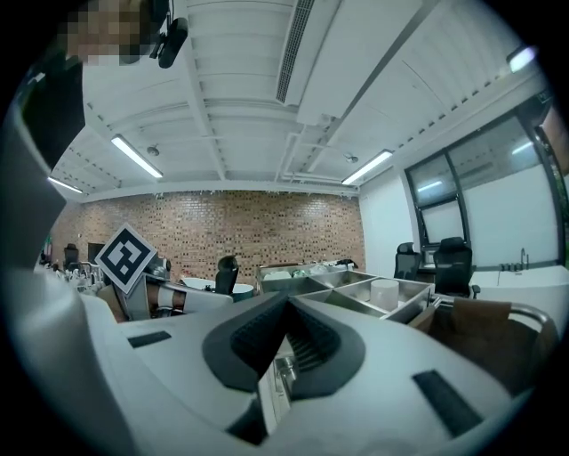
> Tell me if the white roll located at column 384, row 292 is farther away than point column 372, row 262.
No
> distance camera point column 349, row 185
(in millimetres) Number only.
3079
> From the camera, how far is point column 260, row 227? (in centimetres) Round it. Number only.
272
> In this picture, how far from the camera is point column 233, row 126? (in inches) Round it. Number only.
61
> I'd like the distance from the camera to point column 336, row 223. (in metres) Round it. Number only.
2.99
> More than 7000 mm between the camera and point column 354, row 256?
No
